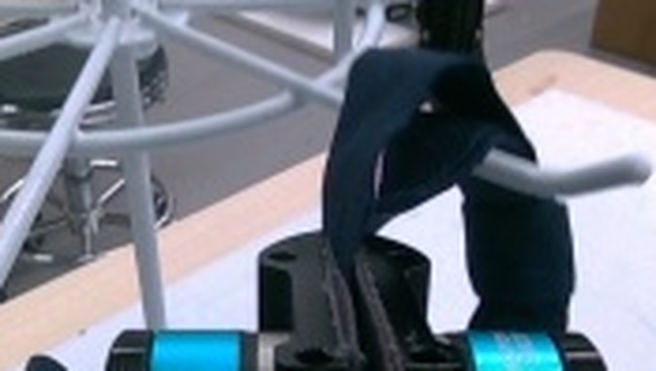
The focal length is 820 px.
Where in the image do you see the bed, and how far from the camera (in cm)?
No bed visible.
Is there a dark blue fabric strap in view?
Yes.
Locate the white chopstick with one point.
Not found.
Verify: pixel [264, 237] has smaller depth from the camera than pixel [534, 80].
Yes.
